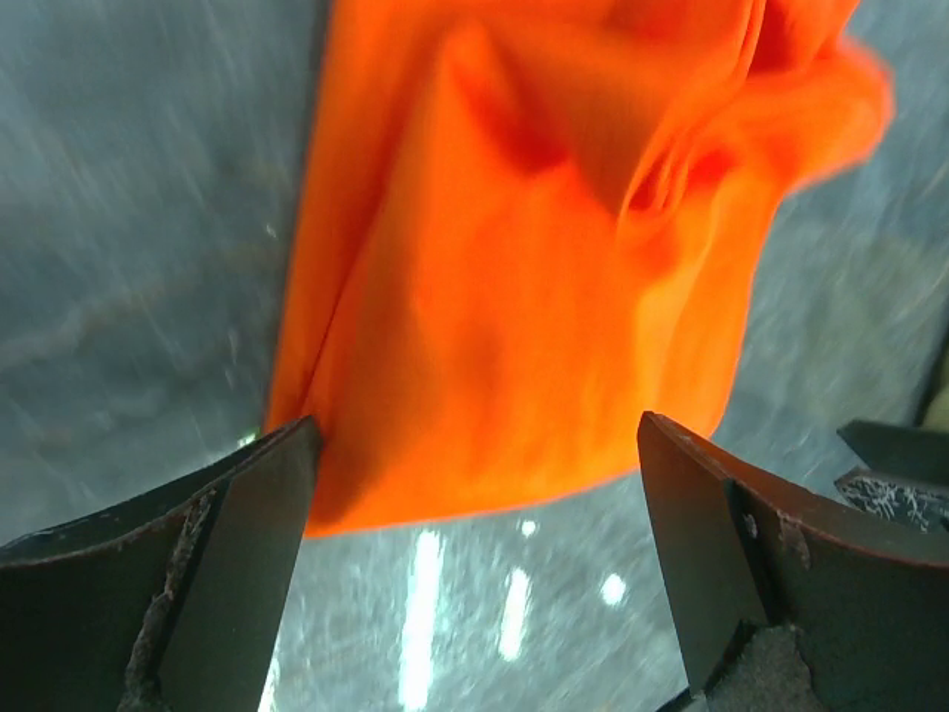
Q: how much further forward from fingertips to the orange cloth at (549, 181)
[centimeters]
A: 5.9
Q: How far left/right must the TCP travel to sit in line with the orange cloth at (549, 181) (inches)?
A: 0.8 to the right
